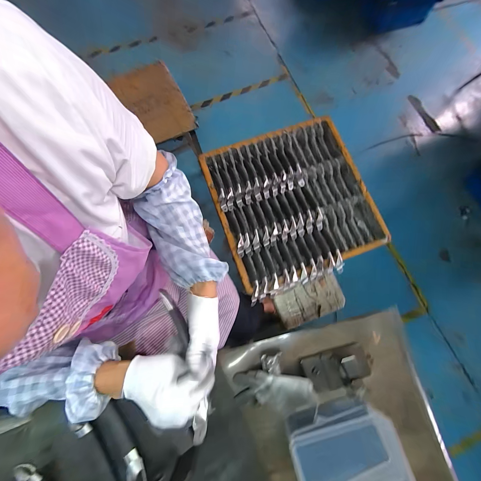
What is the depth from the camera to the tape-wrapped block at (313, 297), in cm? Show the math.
Opposite edges: (277, 314), (341, 288)
Real span parallel to the image plane ~ 27.8 cm
Span in the image = sqrt((341 - 277)**2 + (314 - 288)**2) = 69 px
Focal length ~ 210 px
Depth = focal length * real span / span in the image = 210 * 27.8 / 69 = 84.6 cm
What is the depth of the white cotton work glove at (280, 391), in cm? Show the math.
Opposite edges: (233, 381), (317, 395)
Real span parallel to the image plane ~ 16.3 cm
Span in the image = sqrt((317 - 233)**2 + (395 - 381)**2) = 85 px
Depth = focal length * real span / span in the image = 210 * 16.3 / 85 = 40.3 cm
